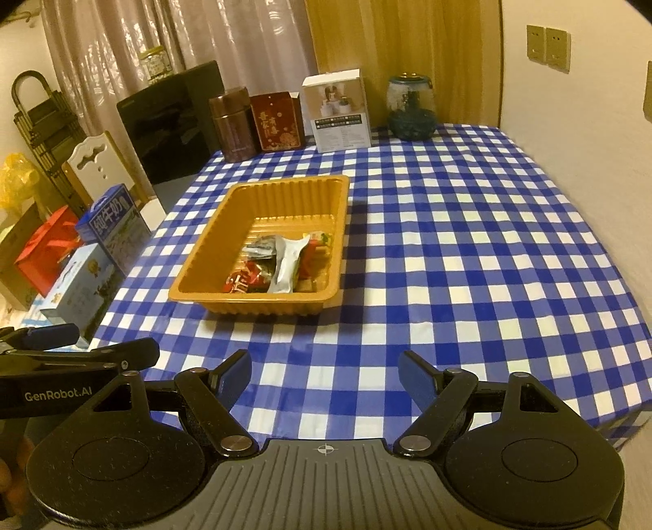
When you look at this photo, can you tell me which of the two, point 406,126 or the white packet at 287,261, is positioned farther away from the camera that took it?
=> point 406,126
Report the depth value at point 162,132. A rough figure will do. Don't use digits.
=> eighty-six centimetres
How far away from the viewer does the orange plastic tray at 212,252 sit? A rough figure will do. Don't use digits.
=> forty-three centimetres
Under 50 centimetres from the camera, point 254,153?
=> no
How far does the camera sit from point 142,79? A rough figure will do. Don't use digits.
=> one hundred thirty-one centimetres
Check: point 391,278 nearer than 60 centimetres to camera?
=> yes
